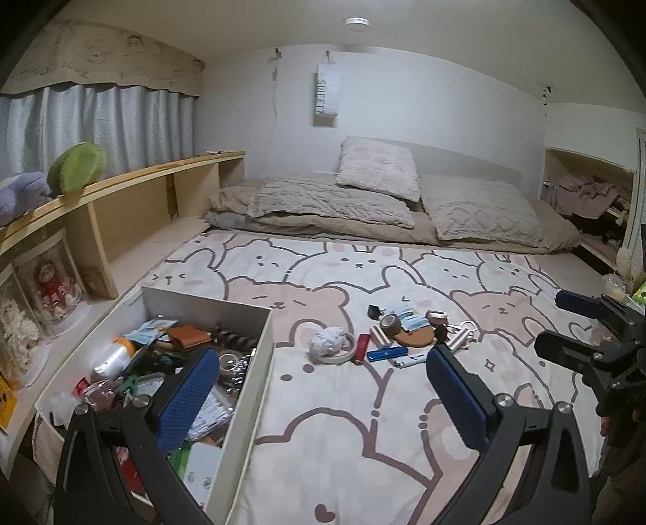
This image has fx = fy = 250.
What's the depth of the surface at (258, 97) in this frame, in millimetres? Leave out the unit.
1065
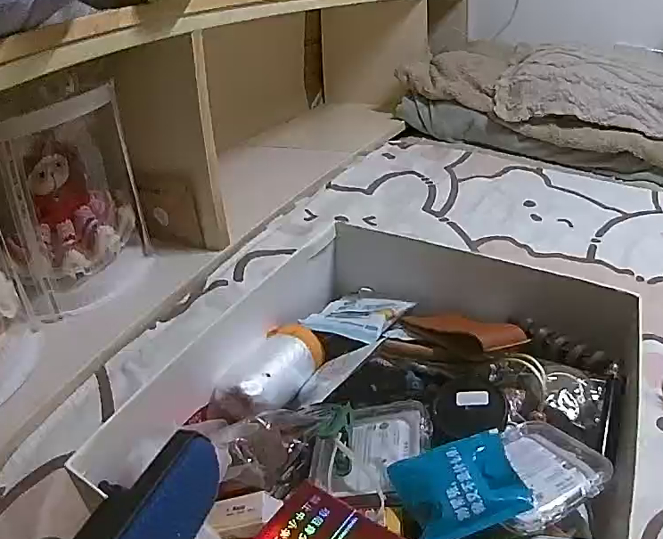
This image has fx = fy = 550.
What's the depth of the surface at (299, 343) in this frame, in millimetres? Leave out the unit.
386
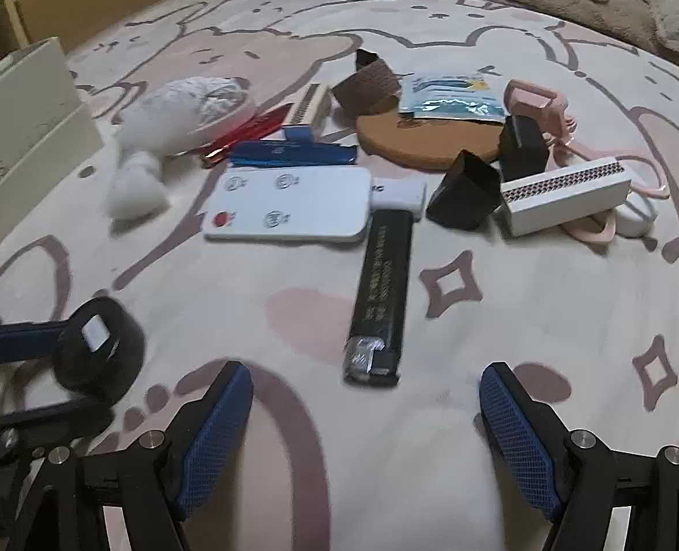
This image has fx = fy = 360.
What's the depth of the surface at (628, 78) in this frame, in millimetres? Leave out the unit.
256
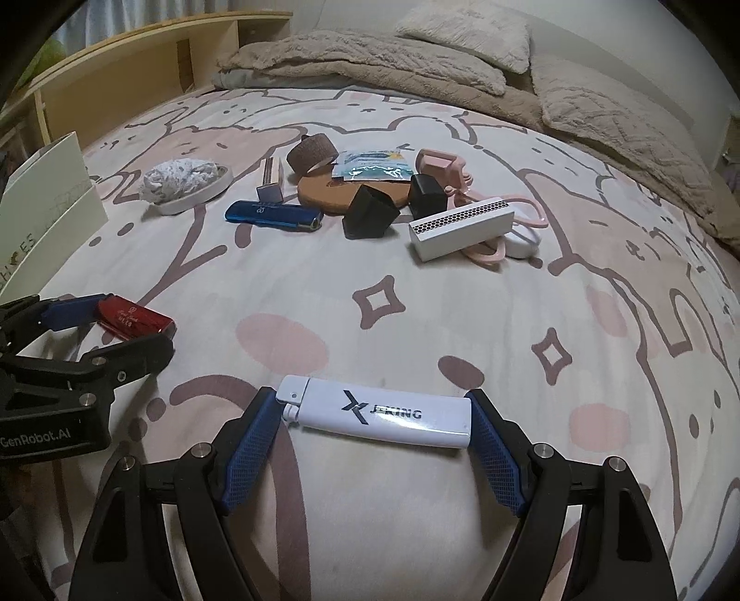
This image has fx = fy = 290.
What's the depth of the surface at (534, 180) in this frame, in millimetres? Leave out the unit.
272
